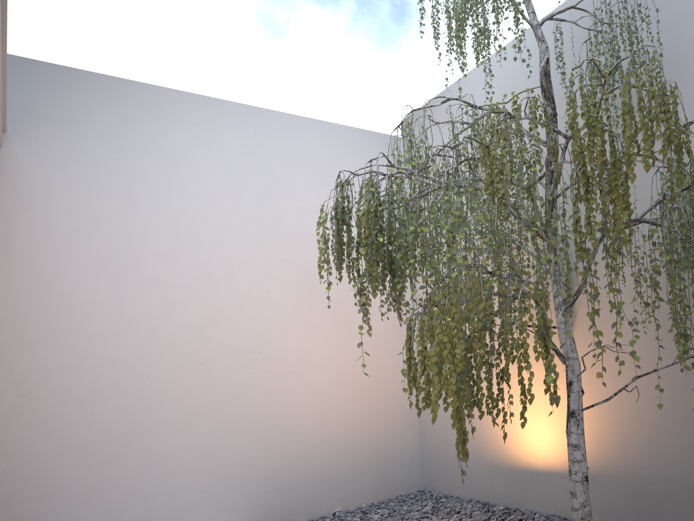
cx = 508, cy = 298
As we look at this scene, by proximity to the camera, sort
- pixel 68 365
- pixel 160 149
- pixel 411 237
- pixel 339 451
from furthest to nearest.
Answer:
pixel 339 451, pixel 160 149, pixel 68 365, pixel 411 237

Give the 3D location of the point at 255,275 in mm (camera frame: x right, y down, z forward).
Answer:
(-1914, -176, 4314)

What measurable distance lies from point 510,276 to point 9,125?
3459mm

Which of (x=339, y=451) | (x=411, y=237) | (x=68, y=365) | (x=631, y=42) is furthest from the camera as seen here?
(x=339, y=451)

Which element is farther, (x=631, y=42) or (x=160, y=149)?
(x=160, y=149)

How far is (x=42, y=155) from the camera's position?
3.56 meters

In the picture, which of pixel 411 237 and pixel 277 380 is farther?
pixel 277 380

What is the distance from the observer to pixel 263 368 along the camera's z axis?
14.0 ft

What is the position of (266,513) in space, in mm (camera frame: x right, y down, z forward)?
(-1722, 1556, 4145)

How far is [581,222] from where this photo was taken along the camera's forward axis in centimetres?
366

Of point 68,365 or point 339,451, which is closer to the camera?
point 68,365

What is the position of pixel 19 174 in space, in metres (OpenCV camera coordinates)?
(-2.99, -0.76, 3.48)

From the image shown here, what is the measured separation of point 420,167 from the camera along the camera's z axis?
3.15 meters

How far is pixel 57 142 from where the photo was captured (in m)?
3.62

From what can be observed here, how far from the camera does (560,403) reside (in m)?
3.78

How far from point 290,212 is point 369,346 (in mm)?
1275

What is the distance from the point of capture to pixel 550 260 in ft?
6.86

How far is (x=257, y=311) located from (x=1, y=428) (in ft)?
5.15

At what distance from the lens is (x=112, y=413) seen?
362 cm

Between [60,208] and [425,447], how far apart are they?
3.16m

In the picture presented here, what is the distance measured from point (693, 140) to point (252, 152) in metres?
3.29

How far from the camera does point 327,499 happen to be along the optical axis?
4451 millimetres

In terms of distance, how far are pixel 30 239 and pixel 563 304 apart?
3.27m
